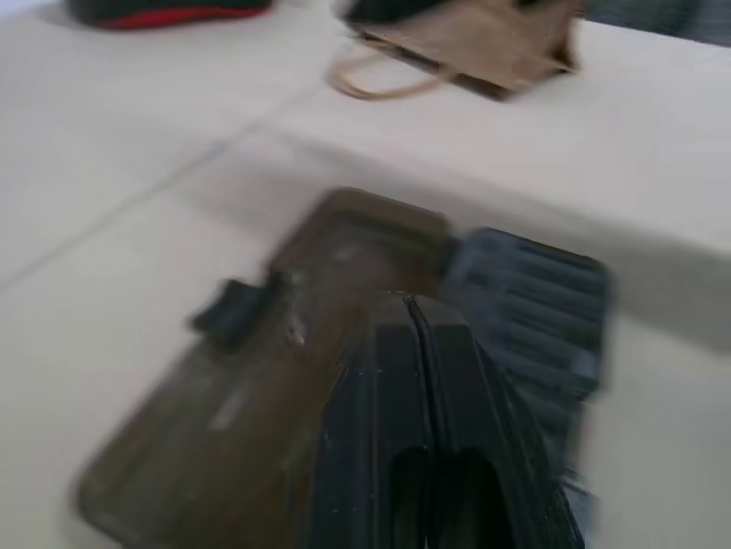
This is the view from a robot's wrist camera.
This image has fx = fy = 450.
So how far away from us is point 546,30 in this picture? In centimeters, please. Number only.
39.5
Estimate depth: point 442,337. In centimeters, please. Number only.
7.3
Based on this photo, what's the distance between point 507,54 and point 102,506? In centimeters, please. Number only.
43.2
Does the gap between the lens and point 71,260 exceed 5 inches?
Yes
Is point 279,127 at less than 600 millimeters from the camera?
Yes
